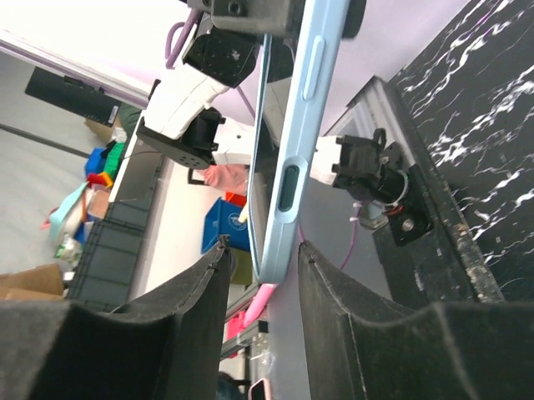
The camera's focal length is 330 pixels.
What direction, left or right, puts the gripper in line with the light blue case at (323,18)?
Right
